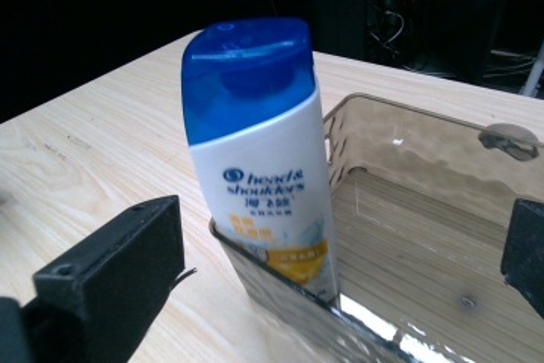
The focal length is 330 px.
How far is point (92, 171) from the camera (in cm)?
33.7
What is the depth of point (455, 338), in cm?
19.4
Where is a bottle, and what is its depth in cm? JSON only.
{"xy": [253, 117], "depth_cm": 11.2}
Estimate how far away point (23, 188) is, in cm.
33.1
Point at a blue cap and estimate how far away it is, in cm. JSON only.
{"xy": [247, 71], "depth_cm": 10.3}
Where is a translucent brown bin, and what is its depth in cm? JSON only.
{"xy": [431, 174], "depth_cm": 26.1}
